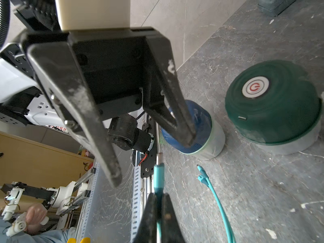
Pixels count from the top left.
- From the camera, how far is the dark blue meat grinder at (201, 130)? In m, please. Digits only.
= 0.223
- Guess how far the dark green meat grinder at (272, 100) is from the lens. In m, please. Digits only.
= 0.139
- Give the depth of the surface at (185, 133) relative to the camera. In m, please. Digits only.
= 0.100
- Which is the more faraway one, the surface at (240, 90) or the surface at (150, 203)?
= surface at (240, 90)
- Judge whether the surface at (239, 171) lies more than 0.4 m away from the camera.
= Nope.
- I'd like the distance from the camera to the surface at (276, 124). In m, please. Digits only.
= 0.142
- the camera and the surface at (33, 228) more than 0.4 m apart?
= Yep.
